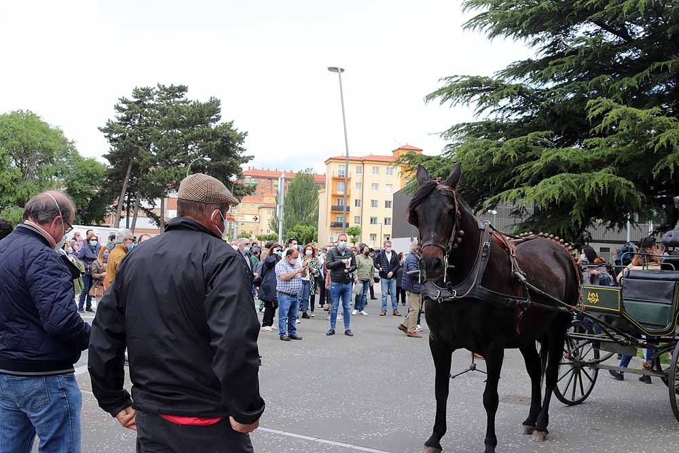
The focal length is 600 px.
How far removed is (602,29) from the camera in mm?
16078

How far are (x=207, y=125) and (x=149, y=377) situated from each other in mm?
48931

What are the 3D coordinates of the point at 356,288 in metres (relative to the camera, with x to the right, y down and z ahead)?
(0.73, 2.65, 25.39)

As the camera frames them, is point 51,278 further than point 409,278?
No

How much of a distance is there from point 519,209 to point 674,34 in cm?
564

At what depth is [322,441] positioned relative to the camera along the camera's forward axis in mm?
5387

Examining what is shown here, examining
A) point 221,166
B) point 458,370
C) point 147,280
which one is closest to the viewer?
point 147,280

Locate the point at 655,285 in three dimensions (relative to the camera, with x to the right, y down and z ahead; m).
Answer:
(3.46, 0.65, 6.55)

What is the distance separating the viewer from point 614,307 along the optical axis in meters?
6.45

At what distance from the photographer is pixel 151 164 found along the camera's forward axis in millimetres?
48781

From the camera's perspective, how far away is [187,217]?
2.70 meters

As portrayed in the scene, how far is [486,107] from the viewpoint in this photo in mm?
16766

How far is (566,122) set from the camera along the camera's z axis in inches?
630

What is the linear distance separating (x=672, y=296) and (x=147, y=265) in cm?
585

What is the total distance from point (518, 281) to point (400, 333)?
8.30 m

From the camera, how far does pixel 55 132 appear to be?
62250mm

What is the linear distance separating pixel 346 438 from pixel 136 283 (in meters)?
3.49

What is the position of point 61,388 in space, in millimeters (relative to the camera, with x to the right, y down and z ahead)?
(-1491, 870, 3215)

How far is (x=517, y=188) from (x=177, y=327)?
13.5 meters

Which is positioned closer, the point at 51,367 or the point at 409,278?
the point at 51,367

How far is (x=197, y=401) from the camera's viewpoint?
2.46 m

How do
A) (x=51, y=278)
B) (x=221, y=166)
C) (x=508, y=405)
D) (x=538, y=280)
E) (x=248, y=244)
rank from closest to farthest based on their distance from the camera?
(x=51, y=278)
(x=538, y=280)
(x=508, y=405)
(x=248, y=244)
(x=221, y=166)

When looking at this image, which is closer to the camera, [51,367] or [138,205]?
[51,367]
